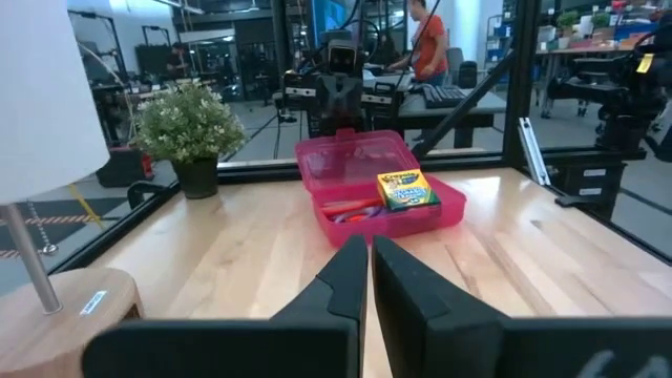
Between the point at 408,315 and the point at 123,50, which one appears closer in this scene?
the point at 408,315

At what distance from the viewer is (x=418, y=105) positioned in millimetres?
1186

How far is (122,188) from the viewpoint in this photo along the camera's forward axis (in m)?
3.484

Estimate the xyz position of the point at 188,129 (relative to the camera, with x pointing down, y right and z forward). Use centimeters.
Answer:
(-10.8, -26.1, 58.8)

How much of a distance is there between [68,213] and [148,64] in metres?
2.224

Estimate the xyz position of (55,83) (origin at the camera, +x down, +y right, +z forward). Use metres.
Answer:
(-0.077, -0.201, 0.238)

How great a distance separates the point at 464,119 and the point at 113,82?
14.410 ft

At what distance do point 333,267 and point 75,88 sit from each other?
28.5 cm

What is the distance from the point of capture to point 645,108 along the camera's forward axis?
0.674 metres

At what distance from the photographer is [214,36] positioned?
4404mm

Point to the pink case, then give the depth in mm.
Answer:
[447, 205], 480 mm

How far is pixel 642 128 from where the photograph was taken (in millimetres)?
697

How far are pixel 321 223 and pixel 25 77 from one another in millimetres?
351

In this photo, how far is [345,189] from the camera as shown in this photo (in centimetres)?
57.5

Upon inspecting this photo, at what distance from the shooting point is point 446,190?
0.542 meters

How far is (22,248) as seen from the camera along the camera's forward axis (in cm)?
28.9

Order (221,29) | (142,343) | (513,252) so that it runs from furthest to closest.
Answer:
(221,29) → (513,252) → (142,343)

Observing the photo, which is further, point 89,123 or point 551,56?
point 551,56
